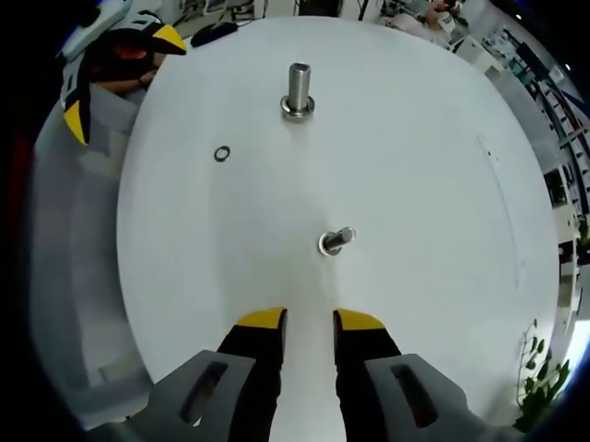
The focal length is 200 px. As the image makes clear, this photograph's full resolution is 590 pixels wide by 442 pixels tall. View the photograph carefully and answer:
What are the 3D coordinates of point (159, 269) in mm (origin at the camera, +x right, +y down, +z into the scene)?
(-141, 44, 153)

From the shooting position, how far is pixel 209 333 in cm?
14.4

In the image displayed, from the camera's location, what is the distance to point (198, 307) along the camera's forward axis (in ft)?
0.488

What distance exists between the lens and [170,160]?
0.176 metres

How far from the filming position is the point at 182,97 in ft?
0.650

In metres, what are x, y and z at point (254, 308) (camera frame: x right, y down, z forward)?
(-0.040, 0.070, 0.153)

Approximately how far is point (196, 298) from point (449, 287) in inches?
10.25

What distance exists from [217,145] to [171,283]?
0.147m

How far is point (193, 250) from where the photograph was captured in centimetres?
15.9

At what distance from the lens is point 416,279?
165 mm

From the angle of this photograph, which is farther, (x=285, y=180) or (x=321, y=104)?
(x=321, y=104)

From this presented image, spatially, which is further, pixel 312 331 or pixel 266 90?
pixel 266 90

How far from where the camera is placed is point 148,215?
0.163 metres

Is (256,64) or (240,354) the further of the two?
(256,64)

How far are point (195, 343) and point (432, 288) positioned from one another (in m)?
0.243

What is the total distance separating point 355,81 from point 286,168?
0.592 feet

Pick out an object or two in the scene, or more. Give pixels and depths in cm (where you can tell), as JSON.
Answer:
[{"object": "large upright bolt", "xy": [297, 87], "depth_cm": 14.9}, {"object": "small upright bolt", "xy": [336, 240]}]

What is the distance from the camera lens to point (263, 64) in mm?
216
